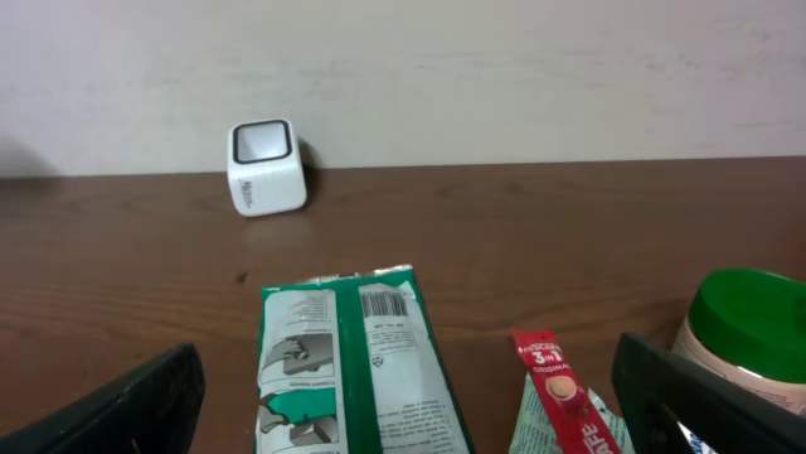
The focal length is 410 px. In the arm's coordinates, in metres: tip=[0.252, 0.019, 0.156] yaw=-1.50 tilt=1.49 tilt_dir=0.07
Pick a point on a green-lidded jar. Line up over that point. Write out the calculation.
Green-lidded jar: pixel (743, 329)
Where the gripper would land: below the image
Gap right in the image: about 0.171 m
Gap up in the image: about 0.090 m
Image right, in the arm's axes = (cos(yaw), sin(yaw)) = (cos(-1.50), sin(-1.50)) = (0.071, -0.997)
Image up, in the arm's axes = (-sin(yaw), cos(yaw)) = (0.997, 0.071)
Move = gap right * image right + gap up * image up = 0.171 * (0.071, -0.997) + 0.090 * (0.997, 0.071) = (0.102, -0.164) m
Target = tip + move = (0.252, 0.019) + (0.102, -0.164) = (0.354, -0.145) m
Length of the move = sqrt(0.102^2 + (-0.164)^2) = 0.193 m
Already lined up (within 0.02 m)? 0.193 >= 0.02, so no
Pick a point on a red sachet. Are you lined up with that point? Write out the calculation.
Red sachet: pixel (581, 428)
Where the gripper would land: below the image
Gap right in the image: about 0.088 m
Gap up in the image: about 0.073 m
Image right, in the arm's axes = (cos(yaw), sin(yaw)) = (cos(-1.50), sin(-1.50)) = (0.071, -0.997)
Image up, in the arm's axes = (-sin(yaw), cos(yaw)) = (0.997, 0.071)
Move = gap right * image right + gap up * image up = 0.088 * (0.071, -0.997) + 0.073 * (0.997, 0.071) = (0.079, -0.083) m
Target = tip + move = (0.252, 0.019) + (0.079, -0.083) = (0.331, -0.064) m
Length of the move = sqrt(0.079^2 + (-0.083)^2) = 0.115 m
Lined up (within 0.02 m)? 0.115 >= 0.02, so no
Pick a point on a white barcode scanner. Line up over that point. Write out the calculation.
White barcode scanner: pixel (265, 165)
Where the gripper would land: below the image
Gap right in the image: about -0.169 m
Gap up in the image: about 0.393 m
Image right, in the arm's axes = (cos(yaw), sin(yaw)) = (cos(-1.50), sin(-1.50)) = (0.071, -0.997)
Image up, in the arm's axes = (-sin(yaw), cos(yaw)) = (0.997, 0.071)
Move = gap right * image right + gap up * image up = -0.169 * (0.071, -0.997) + 0.393 * (0.997, 0.071) = (0.380, 0.196) m
Target = tip + move = (0.252, 0.019) + (0.380, 0.196) = (0.632, 0.215) m
Length of the move = sqrt(0.380^2 + 0.196^2) = 0.428 m
Already lined up (within 0.02 m)? 0.428 >= 0.02, so no
